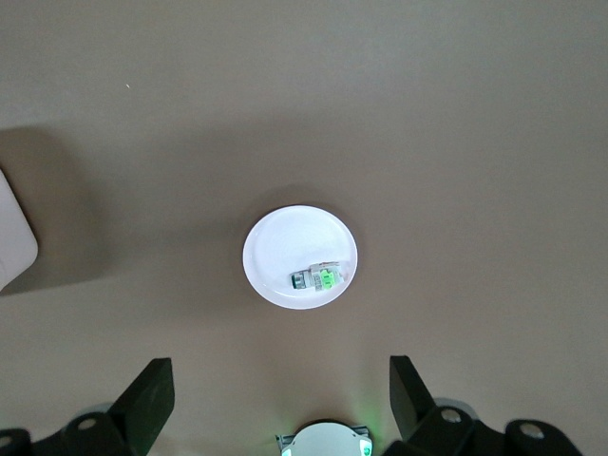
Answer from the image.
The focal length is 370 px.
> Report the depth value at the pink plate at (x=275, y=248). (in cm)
59.8 cm
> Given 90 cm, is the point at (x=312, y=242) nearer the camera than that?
yes
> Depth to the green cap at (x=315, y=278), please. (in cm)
59.6 cm
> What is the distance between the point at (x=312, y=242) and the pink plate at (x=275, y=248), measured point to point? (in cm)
6.1 cm
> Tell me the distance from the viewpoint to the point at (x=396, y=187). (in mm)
570 mm
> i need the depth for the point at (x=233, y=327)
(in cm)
66.0 cm
